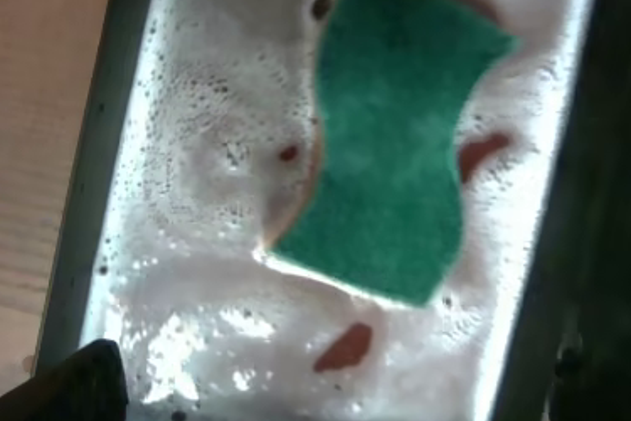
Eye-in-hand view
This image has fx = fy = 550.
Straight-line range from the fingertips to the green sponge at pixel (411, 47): 14 cm.
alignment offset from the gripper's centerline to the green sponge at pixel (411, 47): Right: 3 cm; up: 3 cm.
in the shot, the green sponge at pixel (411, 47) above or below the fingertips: Above.
